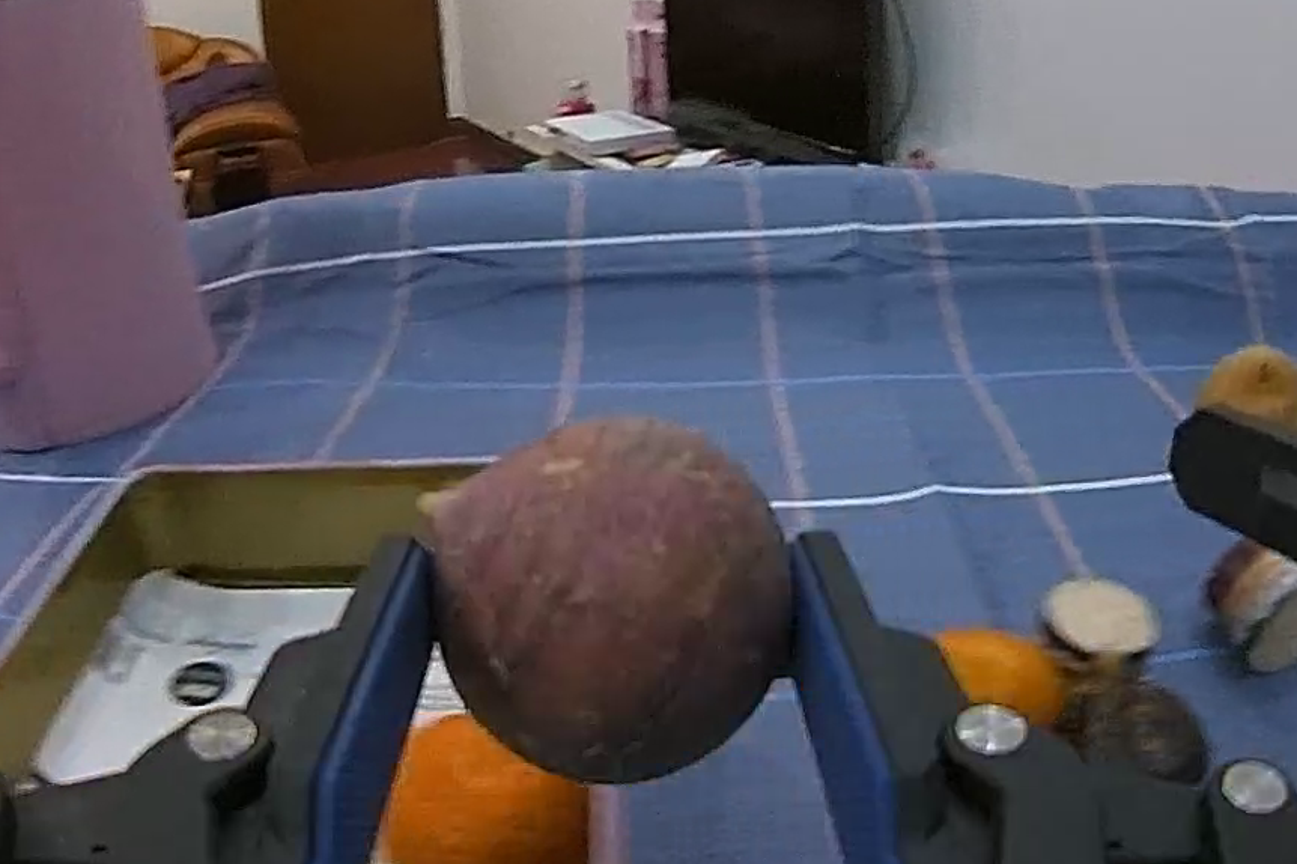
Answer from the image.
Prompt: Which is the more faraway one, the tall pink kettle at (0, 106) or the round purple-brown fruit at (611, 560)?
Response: tall pink kettle

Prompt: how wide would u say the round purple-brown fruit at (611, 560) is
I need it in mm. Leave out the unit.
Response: 42

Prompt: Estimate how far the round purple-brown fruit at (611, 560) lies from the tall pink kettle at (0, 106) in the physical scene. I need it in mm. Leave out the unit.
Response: 347

